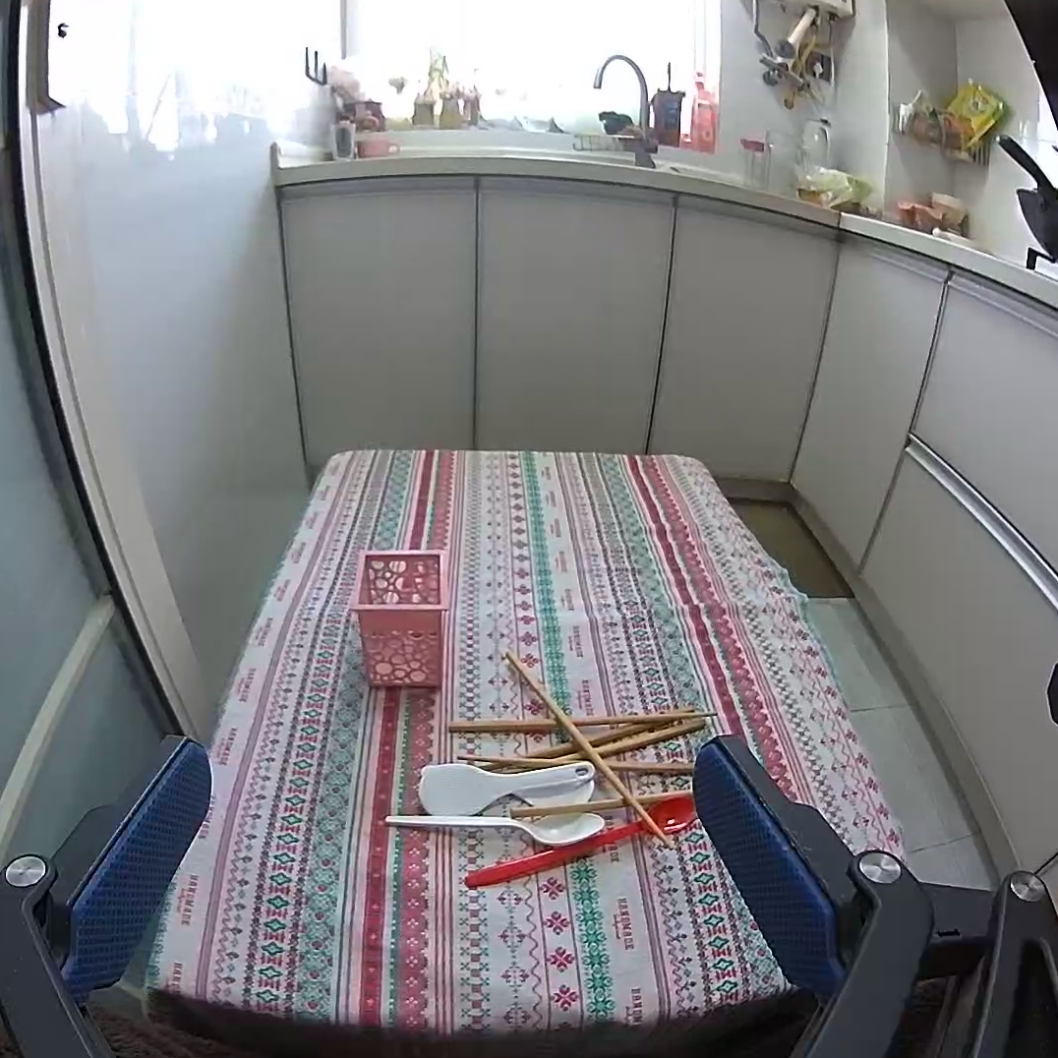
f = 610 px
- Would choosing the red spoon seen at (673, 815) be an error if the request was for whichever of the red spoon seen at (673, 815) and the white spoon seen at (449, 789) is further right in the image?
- no
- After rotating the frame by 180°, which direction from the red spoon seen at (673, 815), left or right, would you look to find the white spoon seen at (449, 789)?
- right
